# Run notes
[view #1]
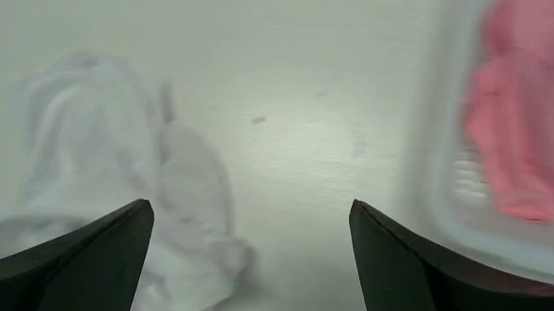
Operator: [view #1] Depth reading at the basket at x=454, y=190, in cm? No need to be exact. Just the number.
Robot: 36
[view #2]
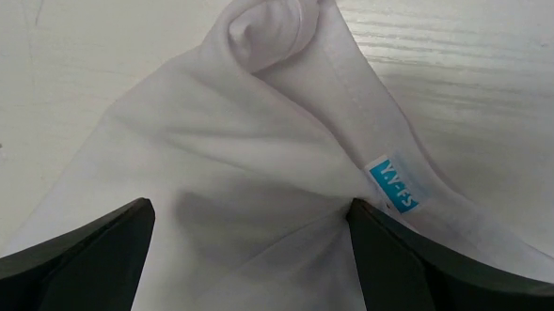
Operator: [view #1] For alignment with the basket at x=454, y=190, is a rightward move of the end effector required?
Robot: Yes.
